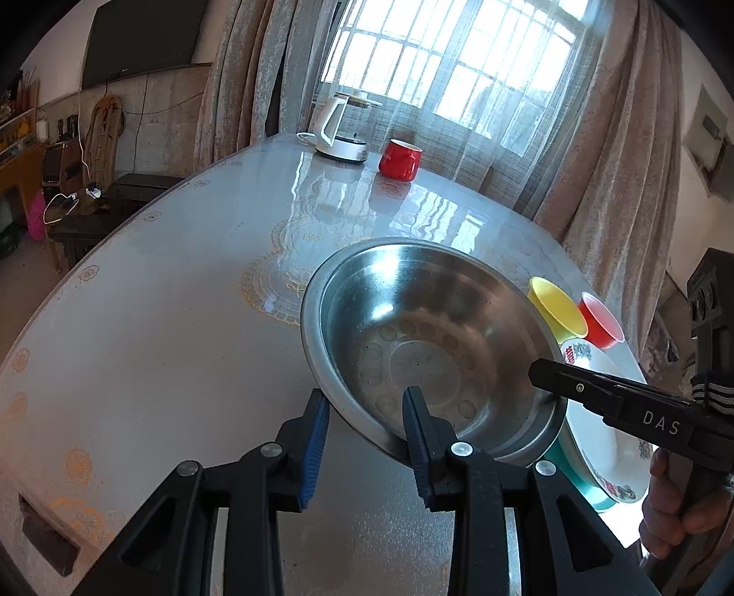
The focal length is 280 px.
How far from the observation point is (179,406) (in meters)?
0.145

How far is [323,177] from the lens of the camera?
0.503 meters

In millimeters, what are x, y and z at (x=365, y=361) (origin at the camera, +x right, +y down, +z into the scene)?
(-1, 42, 186)

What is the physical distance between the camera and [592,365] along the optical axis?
0.252 m

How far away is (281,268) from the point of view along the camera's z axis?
0.896ft

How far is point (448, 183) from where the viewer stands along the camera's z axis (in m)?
0.797

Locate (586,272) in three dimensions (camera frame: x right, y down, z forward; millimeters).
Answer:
(860, -121, 866)

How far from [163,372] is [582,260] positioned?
122.4cm

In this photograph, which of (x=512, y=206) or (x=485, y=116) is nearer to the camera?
(x=485, y=116)

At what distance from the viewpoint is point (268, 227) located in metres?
0.323

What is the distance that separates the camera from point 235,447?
140 millimetres

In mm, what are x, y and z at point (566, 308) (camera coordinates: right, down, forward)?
(310, 10, 362)

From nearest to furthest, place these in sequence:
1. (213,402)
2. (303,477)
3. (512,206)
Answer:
(303,477) < (213,402) < (512,206)

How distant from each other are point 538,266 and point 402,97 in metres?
0.901

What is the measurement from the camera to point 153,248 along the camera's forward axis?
0.241 metres

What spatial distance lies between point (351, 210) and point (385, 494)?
1.239 ft

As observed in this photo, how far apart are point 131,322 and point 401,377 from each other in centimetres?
22.0

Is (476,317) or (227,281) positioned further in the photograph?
(227,281)

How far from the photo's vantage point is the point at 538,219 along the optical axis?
3.243ft

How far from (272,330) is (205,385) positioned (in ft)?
0.232

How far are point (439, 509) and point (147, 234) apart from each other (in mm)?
362

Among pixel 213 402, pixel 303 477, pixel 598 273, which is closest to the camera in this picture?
pixel 303 477

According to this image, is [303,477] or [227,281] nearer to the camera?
[303,477]
